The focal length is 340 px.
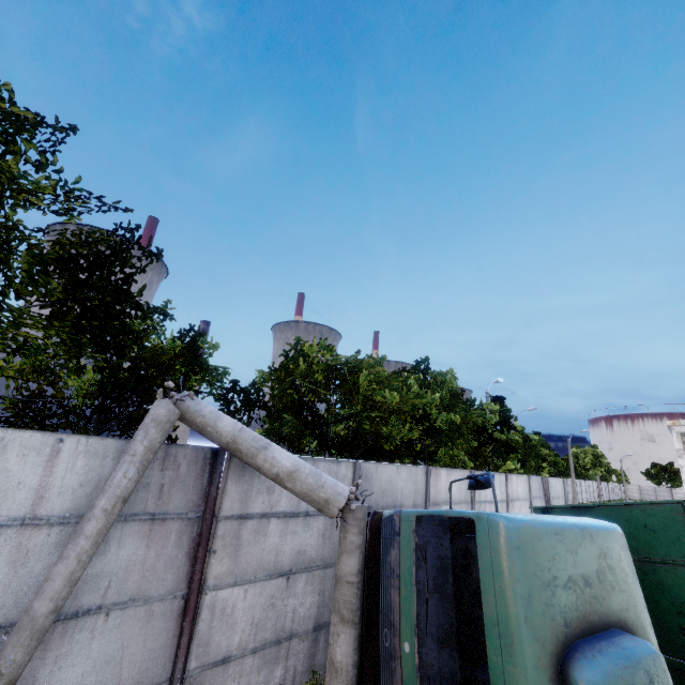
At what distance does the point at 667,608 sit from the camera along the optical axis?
4.00m

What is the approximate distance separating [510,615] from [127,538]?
441 cm

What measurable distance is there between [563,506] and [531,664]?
295cm

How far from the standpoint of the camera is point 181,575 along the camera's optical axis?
15.2 feet

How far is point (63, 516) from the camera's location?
3887 mm

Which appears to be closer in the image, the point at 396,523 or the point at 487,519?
the point at 487,519

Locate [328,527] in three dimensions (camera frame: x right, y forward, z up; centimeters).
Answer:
(-27, 634, -342)

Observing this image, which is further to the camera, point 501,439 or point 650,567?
point 501,439

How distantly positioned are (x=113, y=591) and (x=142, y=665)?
3.32 feet

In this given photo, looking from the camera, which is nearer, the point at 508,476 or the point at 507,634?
the point at 507,634

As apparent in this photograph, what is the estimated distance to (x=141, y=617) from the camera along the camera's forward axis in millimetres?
4254

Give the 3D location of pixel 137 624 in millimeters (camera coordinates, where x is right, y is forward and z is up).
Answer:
(-2520, 4211, -3467)

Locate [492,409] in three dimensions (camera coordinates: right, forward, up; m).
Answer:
(8.68, 19.77, -3.86)

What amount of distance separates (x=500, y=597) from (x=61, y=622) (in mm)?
4678

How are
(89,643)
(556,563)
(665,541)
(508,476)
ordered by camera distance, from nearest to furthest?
(556,563) < (89,643) < (665,541) < (508,476)

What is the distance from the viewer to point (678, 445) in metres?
24.0

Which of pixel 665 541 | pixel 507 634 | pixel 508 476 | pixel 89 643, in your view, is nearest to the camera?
pixel 507 634

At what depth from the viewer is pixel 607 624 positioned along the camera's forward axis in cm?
340

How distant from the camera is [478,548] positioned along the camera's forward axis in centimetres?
373

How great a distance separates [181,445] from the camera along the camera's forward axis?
4.90 metres

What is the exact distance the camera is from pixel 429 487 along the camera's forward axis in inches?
349

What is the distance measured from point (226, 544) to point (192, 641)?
116cm

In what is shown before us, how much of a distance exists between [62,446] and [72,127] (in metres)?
8.03
